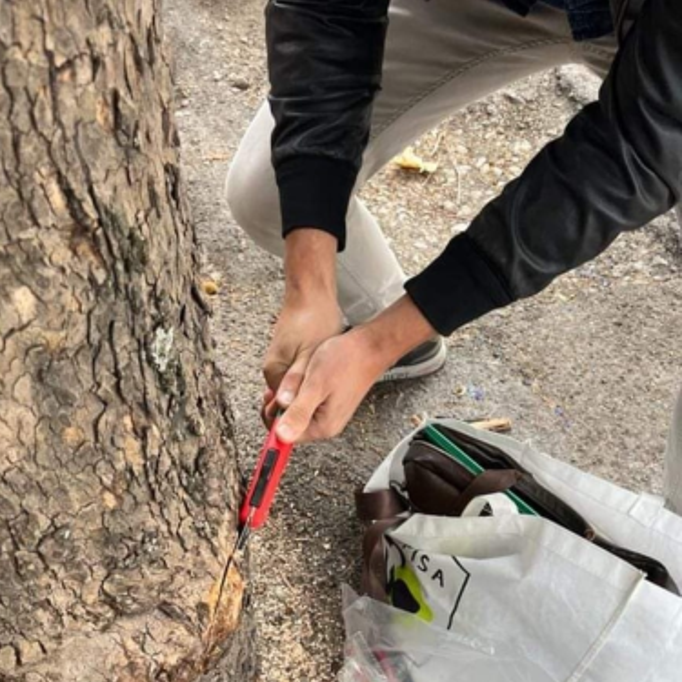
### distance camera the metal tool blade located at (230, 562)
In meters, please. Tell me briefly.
Estimated at 1.23 m.

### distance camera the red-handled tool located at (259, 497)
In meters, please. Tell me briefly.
Estimated at 1.27 m.

